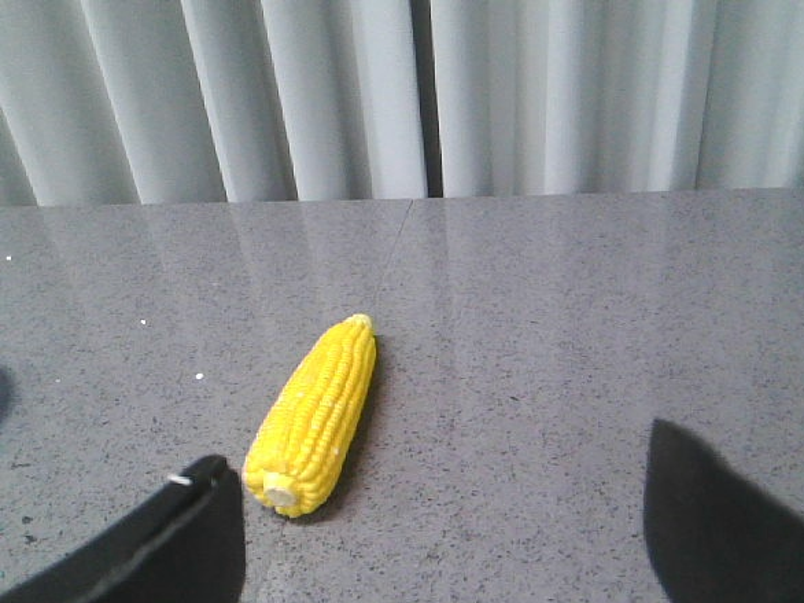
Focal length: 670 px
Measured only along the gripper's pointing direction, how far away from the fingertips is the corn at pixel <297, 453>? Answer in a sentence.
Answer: Counting only the direction the gripper points, the corn at pixel <297, 453> is ahead of the jaw tips by 209 millimetres.
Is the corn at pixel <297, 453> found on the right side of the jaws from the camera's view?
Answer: no
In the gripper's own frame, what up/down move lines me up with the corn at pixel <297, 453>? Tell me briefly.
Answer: Move 123 millimetres down.
